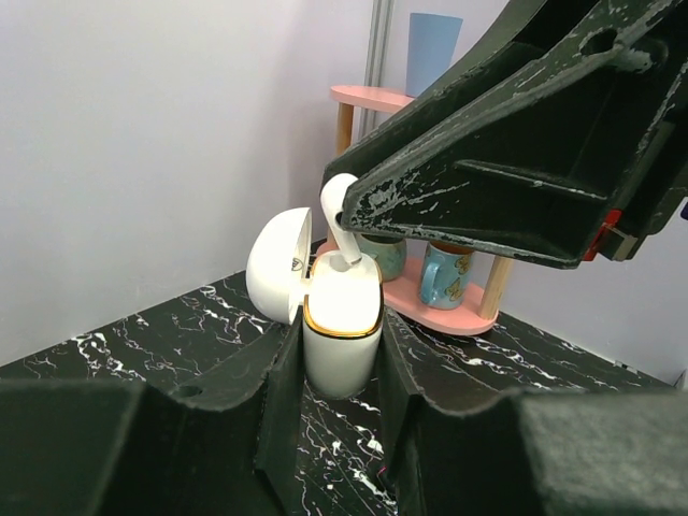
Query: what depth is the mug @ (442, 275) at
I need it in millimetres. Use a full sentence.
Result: The mug @ (442, 275) is at a depth of 705 millimetres.
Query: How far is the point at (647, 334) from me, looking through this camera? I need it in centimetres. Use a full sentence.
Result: The point at (647, 334) has a depth from the camera of 73.7 centimetres.
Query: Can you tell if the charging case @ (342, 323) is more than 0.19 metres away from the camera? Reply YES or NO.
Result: NO
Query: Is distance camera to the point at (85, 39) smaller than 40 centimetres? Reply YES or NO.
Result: NO
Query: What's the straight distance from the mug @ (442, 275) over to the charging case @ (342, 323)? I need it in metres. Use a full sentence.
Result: The Euclidean distance from the mug @ (442, 275) to the charging case @ (342, 323) measures 0.615 metres.
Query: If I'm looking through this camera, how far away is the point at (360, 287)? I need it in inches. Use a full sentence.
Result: The distance from the camera to the point at (360, 287) is 4.9 inches.
